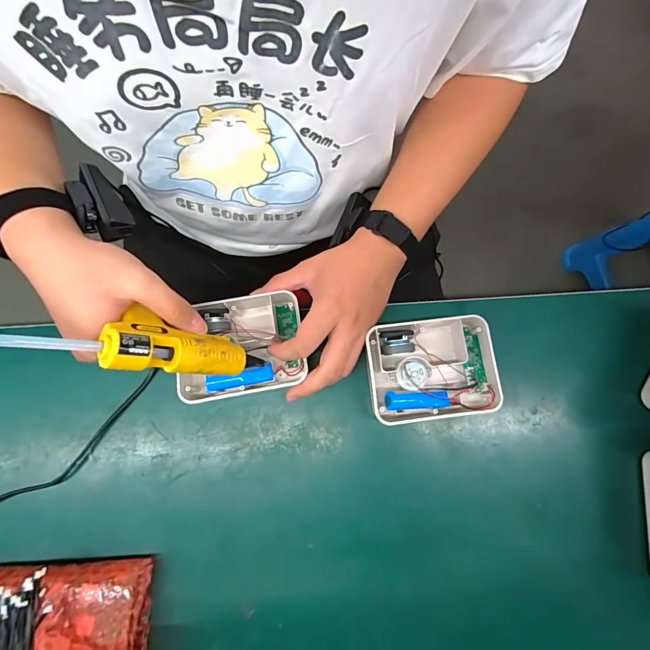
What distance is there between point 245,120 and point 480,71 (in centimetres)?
22.8

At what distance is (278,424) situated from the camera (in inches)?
16.16

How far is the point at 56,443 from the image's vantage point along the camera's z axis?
41.5cm

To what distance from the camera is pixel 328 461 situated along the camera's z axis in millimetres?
403

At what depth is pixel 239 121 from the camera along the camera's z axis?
1.019 ft

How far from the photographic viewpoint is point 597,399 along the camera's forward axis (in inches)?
15.88

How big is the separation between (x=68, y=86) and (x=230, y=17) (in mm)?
133

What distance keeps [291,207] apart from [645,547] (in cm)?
51.1

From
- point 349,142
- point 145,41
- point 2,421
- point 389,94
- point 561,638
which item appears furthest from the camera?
point 2,421

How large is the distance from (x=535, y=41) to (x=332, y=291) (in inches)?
11.44

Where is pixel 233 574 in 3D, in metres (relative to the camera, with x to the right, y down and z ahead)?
(-0.088, 0.243, 0.387)

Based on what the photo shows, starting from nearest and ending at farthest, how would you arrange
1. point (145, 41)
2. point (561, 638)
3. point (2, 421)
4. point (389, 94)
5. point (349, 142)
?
point (145, 41), point (389, 94), point (349, 142), point (561, 638), point (2, 421)

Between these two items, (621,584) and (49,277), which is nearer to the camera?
(49,277)

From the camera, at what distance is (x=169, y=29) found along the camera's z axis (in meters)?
0.23

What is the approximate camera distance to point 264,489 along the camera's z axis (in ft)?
1.31

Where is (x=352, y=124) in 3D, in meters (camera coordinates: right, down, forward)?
(0.025, -0.175, 0.312)

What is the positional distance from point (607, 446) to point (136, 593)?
0.49 metres

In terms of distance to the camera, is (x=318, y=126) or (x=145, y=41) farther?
(x=318, y=126)

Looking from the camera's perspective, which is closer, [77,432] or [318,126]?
[318,126]

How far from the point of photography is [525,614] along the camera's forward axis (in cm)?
37.3

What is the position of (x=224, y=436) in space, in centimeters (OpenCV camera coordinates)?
(-10.6, 11.7, 41.1)

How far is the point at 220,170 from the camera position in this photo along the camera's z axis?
0.37 meters

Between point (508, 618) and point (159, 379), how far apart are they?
43.0 cm
